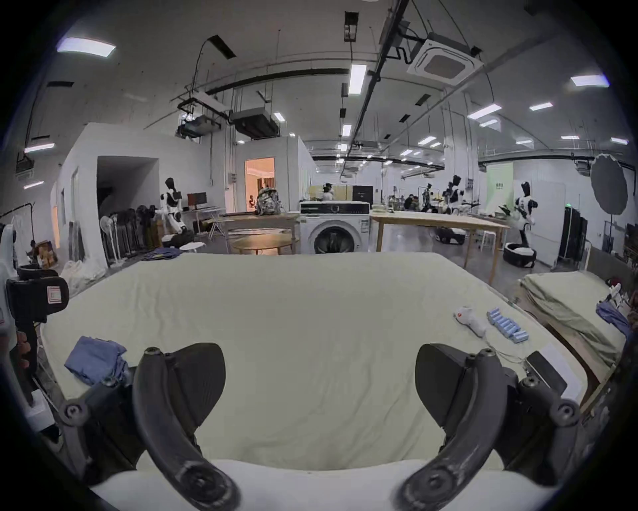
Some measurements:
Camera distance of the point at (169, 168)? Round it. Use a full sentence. The point at (169, 168) sits 3.9 m from the camera.
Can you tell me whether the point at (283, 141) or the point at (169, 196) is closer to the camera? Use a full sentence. Of the point at (283, 141) and the point at (169, 196), the camera is closer to the point at (169, 196).
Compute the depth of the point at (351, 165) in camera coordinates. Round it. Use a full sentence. The estimated depth of the point at (351, 165) from the camera is 7.8 m.
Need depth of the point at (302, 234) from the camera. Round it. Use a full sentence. Seen from the camera, the point at (302, 234) lies at a depth of 1.6 m.
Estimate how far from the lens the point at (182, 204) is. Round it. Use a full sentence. The point at (182, 204) is at a depth of 4.7 m.
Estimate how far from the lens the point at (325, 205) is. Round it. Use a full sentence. Along the camera's viewing axis, the point at (325, 205) is 1.5 m out.
